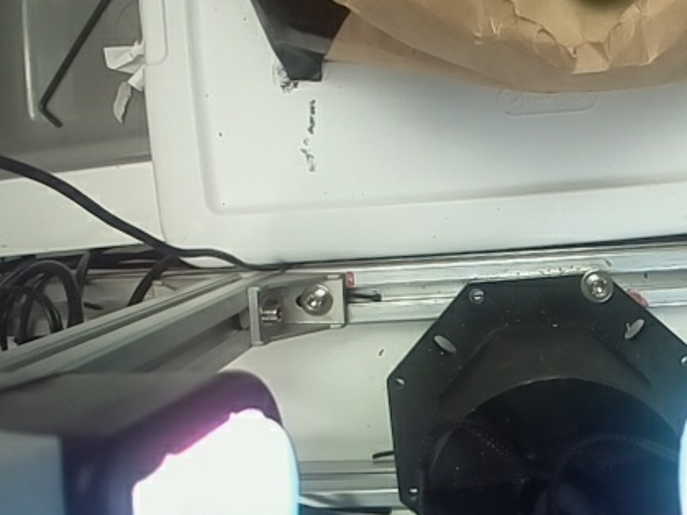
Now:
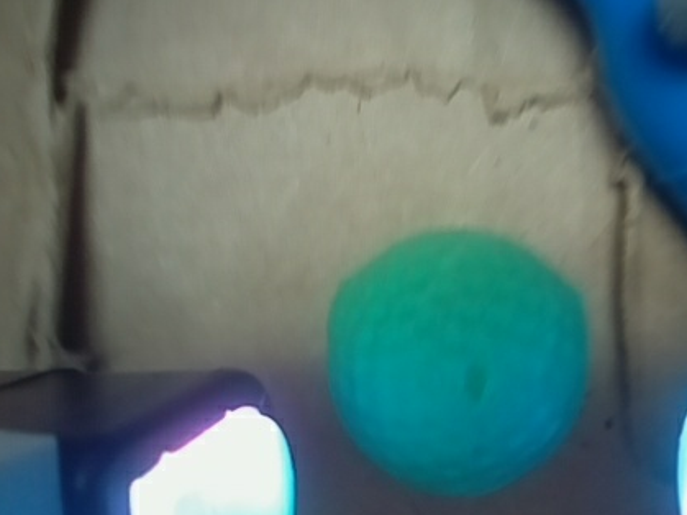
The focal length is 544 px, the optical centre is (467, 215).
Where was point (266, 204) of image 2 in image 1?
out of view
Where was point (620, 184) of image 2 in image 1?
out of view
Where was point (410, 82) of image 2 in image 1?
out of view
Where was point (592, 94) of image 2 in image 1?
out of view
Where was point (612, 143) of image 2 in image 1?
out of view
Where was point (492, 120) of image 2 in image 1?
out of view
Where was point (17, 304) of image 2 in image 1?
out of view
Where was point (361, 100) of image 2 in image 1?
out of view
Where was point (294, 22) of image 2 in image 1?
out of view
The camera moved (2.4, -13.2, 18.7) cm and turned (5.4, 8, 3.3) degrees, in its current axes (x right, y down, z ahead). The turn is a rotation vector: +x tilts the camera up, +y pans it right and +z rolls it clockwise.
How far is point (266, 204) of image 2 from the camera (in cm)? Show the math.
Match in image 1: out of view, so can't triangulate
Estimated depth ~ 10.3 cm
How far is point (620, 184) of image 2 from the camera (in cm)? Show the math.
Match in image 1: out of view, so can't triangulate
Estimated depth ~ 10.9 cm
